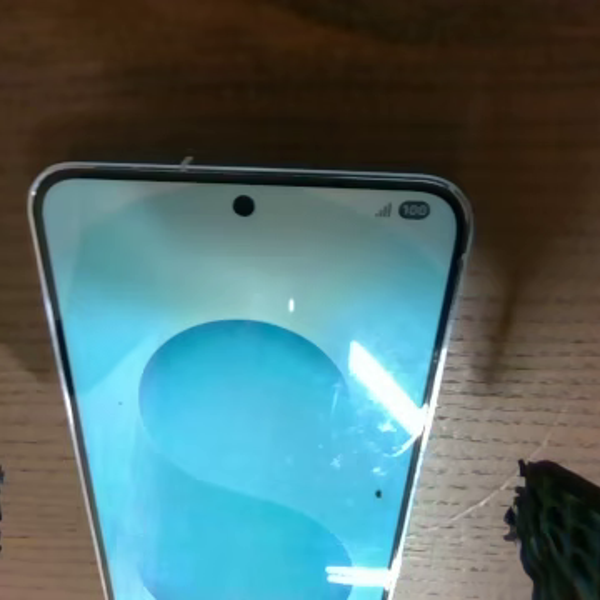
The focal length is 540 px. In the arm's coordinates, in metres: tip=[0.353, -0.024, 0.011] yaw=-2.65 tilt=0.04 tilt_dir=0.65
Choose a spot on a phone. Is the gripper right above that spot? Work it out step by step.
Phone: at (250, 335)
Spot straight below the gripper: (252, 441)
Error right in the image ≈ -0.001 m
Error up in the image ≈ 0.024 m
Image right, in the arm's axes = (cos(yaw), sin(yaw)) = (cos(-2.65), sin(-2.65)) = (-0.882, -0.472)
Image up, in the arm's axes = (-sin(yaw), cos(yaw)) = (0.472, -0.882)
Move = error right · image right + error up · image up = -0.001 · (-0.882, -0.472) + 0.024 · (0.472, -0.882) = (0.012, -0.021) m
Goal = tip + move = (0.353, -0.024) + (0.012, -0.021) = (0.365, -0.045) m
Distance to move = √(0.012² + (-0.021)²) = 0.024 m
Lined up (within 0.02 m)? 0.024 ≥ 0.02, so no
